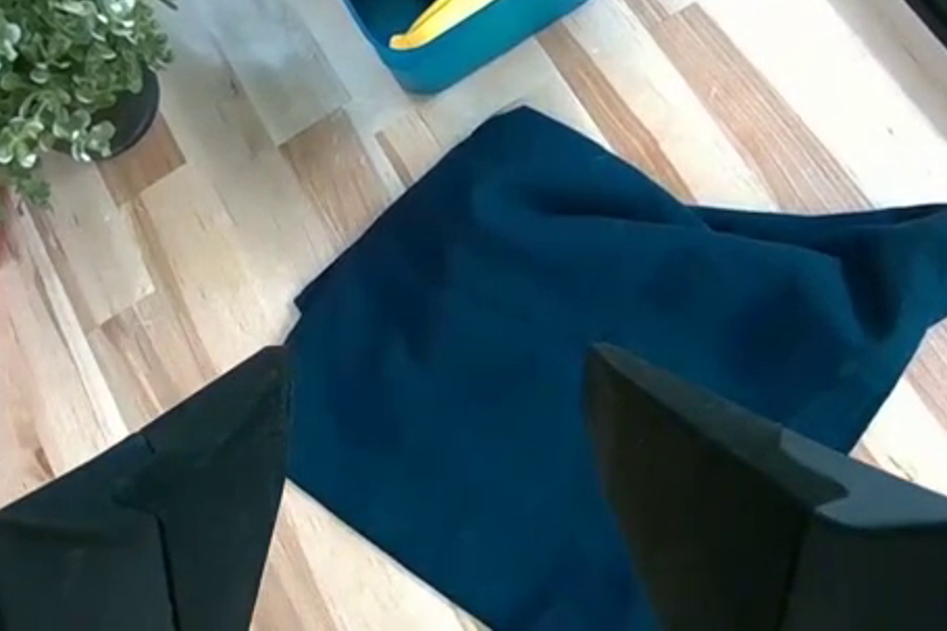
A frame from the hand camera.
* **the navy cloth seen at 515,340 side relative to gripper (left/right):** right
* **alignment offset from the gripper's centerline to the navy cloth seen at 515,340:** right by 5 centimetres and down by 8 centimetres
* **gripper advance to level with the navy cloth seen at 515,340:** 16 centimetres
